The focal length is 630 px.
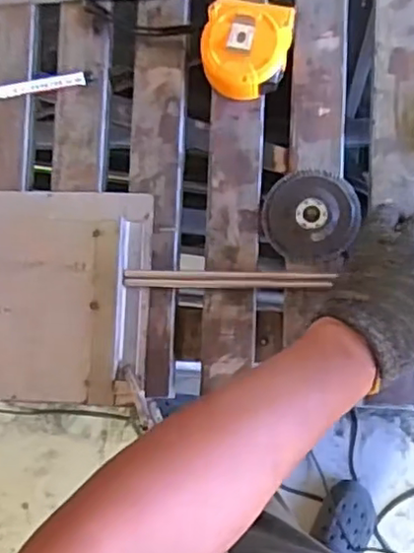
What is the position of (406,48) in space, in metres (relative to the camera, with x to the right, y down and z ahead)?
(0.186, -0.207, 0.619)

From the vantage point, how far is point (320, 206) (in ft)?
1.939

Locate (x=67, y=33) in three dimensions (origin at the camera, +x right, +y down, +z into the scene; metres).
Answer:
(-0.135, -0.232, 0.655)

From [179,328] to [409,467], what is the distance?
38.17 inches

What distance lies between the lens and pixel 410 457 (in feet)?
4.519

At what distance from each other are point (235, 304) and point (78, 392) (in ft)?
0.552

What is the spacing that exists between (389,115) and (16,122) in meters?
0.354

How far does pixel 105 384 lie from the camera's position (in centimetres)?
58.5

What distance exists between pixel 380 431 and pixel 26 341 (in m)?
1.015

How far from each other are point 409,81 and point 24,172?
0.374 meters

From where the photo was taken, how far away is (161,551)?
344 millimetres

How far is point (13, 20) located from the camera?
0.657 metres

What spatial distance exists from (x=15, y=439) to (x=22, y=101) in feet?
3.317

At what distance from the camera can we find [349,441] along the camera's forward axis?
54.23 inches

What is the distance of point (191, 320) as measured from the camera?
62.4 cm

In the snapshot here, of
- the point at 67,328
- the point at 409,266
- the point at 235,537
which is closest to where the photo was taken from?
the point at 235,537

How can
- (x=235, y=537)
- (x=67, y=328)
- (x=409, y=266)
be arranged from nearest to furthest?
(x=235, y=537), (x=409, y=266), (x=67, y=328)

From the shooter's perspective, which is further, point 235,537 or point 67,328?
point 67,328

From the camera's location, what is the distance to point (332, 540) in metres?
1.261

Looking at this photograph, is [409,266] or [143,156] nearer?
[409,266]

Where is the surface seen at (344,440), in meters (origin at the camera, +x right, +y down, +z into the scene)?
(0.310, 0.369, 1.379)

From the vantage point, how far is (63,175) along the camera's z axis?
2.060ft

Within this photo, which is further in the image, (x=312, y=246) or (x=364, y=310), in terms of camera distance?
(x=312, y=246)
